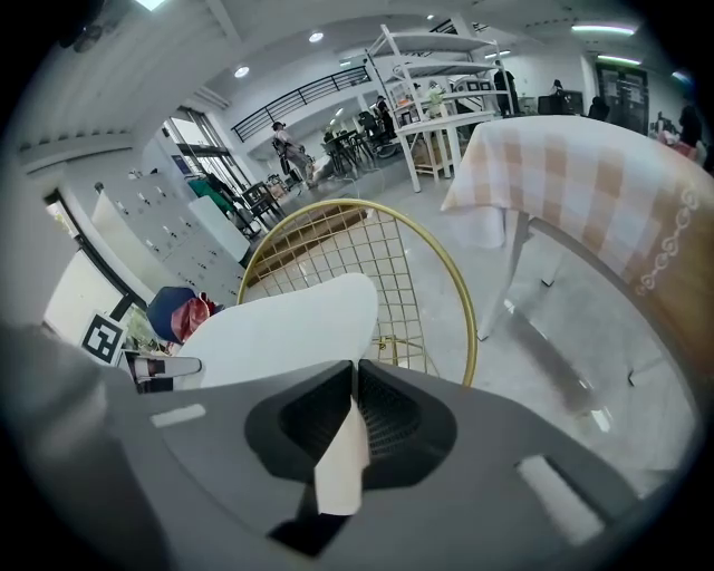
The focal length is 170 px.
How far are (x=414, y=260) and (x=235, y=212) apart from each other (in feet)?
9.926

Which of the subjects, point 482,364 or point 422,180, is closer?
point 482,364

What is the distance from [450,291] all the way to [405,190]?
65.40 inches

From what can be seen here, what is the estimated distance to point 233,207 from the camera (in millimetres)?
2407

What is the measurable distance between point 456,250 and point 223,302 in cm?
215.0

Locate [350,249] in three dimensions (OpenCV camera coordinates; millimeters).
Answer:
(-65, -283, 1549)

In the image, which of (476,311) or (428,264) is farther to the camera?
(428,264)

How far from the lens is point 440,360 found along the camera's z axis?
671 mm

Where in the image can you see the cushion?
(280, 328)

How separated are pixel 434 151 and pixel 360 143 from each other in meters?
2.237

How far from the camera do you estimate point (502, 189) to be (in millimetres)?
219

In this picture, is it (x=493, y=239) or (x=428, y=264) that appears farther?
(x=428, y=264)

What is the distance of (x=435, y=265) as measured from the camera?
103.4 centimetres

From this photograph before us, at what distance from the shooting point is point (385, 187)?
2.277 metres

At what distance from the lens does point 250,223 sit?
2.903m

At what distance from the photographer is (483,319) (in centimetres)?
56.3

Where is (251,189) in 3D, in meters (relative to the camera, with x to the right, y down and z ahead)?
(-2.097, -1.792, 2.791)

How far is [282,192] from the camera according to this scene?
170.50 inches
